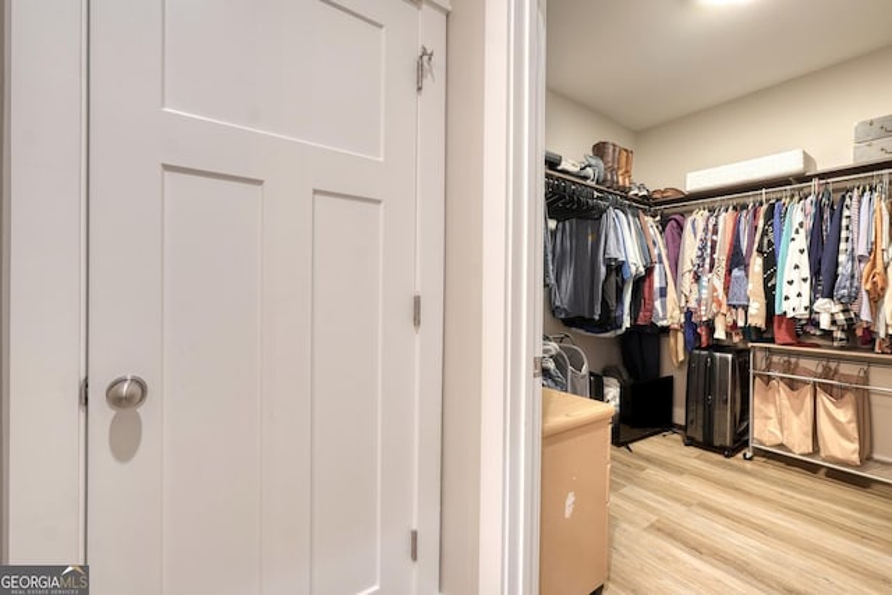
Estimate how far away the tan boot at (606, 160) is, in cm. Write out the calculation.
Endpoints: (606, 141), (603, 184)
Actual size ≈ 31.8 cm
Size in pixels = √((606 - 603)² + (184 - 141)²) = 43 px
Focal length ≈ 380 px
Distance = focal length · actual size / size in pixels = 380 · 31.8 / 43 = 281.0 cm
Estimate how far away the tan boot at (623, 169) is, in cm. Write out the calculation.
Endpoints: (626, 147), (623, 191)
Actual size ≈ 32.1 cm
Size in pixels = √((626 - 623)² + (191 - 147)²) = 44 px
Distance = focal length · actual size / size in pixels = 380 · 32.1 / 44 = 277.2 cm
